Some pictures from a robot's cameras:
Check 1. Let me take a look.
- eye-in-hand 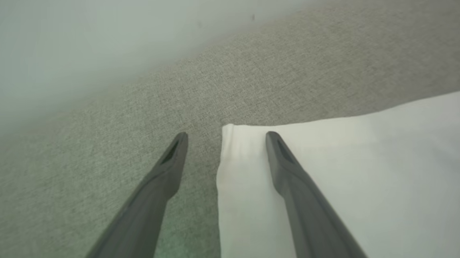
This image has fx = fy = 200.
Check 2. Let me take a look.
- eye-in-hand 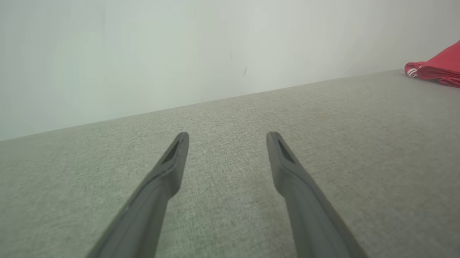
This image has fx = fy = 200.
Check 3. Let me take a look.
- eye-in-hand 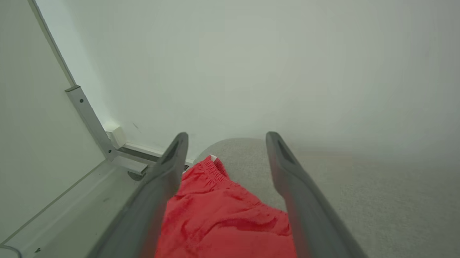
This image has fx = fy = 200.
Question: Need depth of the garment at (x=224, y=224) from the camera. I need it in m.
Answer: 0.186m

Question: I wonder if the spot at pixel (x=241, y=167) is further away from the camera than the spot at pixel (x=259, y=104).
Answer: nope

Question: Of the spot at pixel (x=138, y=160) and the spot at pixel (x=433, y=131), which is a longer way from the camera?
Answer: the spot at pixel (x=138, y=160)

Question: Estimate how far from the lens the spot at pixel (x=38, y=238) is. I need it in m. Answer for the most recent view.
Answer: 0.558m

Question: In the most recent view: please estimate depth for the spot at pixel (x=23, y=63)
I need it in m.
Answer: 0.483m

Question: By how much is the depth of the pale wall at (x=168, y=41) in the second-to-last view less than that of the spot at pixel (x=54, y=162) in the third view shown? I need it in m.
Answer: 0.213m

